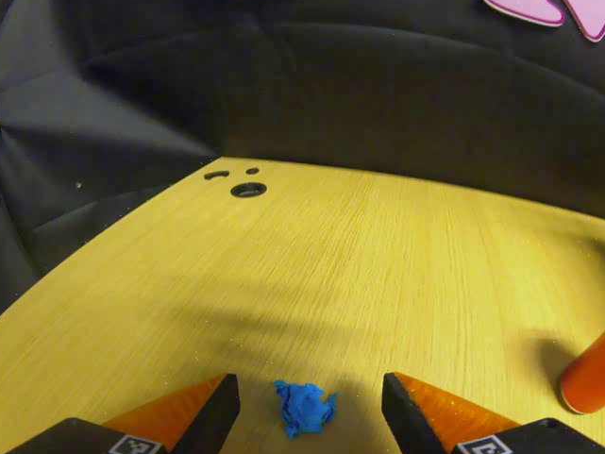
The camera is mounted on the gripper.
- depth gap the spot at 320,145 vs the small blue crumpled paper located at 305,410 (centimetres): 32.4
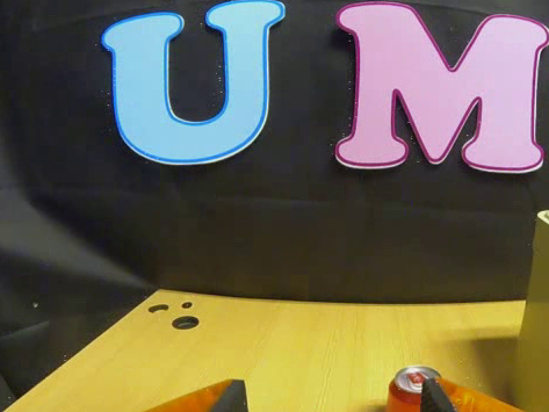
- depth gap the spot at 312,49 vs the spot at 218,397 (centimetres): 42.7
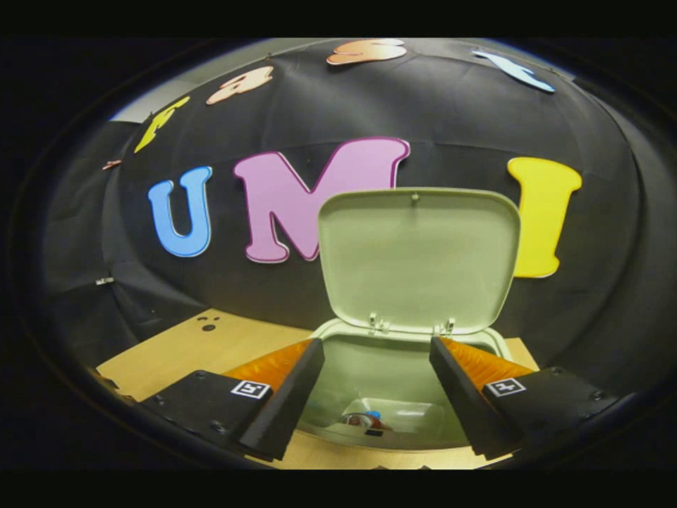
- depth gap the spot at 253,343 vs the spot at 420,305 (centimetres): 38.1
